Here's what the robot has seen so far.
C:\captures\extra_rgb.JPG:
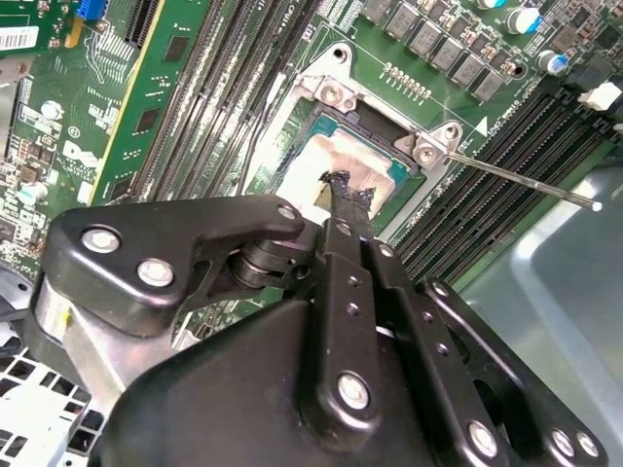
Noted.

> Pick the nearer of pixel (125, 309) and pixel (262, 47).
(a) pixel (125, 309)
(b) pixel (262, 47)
(a) pixel (125, 309)
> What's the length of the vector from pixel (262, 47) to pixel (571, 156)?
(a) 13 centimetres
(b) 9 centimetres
(a) 13 centimetres
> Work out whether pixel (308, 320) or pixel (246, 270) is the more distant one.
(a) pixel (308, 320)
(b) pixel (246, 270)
(b) pixel (246, 270)
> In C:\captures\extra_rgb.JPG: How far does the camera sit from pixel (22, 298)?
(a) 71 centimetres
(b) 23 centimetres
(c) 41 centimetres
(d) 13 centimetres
(b) 23 centimetres
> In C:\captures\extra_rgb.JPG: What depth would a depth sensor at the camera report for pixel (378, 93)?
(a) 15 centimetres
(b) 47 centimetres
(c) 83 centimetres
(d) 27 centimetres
(a) 15 centimetres
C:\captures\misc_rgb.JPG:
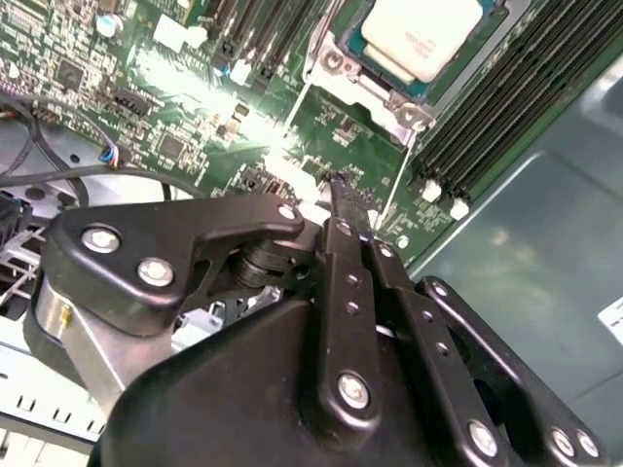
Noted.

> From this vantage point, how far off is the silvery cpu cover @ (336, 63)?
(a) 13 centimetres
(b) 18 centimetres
(b) 18 centimetres
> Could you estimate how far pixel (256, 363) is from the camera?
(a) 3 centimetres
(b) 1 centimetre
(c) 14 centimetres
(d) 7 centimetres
(d) 7 centimetres
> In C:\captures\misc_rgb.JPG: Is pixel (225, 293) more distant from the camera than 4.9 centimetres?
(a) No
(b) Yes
(b) Yes
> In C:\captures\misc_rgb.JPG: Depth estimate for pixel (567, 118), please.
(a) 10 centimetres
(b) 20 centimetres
(b) 20 centimetres
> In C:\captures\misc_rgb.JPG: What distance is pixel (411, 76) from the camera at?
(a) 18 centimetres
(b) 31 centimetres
(a) 18 centimetres
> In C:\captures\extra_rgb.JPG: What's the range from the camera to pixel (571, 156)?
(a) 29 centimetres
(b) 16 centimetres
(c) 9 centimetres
(b) 16 centimetres
